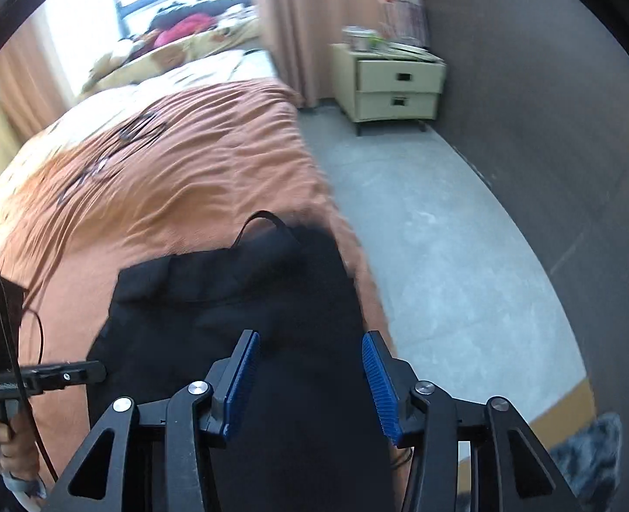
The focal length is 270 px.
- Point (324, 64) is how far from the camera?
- About 113.2 cm.
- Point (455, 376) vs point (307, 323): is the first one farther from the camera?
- Yes.
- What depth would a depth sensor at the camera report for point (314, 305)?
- About 19.2 cm.
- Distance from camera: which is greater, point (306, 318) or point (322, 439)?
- Point (306, 318).
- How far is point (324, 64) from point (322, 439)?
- About 145.2 cm.
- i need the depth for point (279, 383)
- About 15.9 cm.
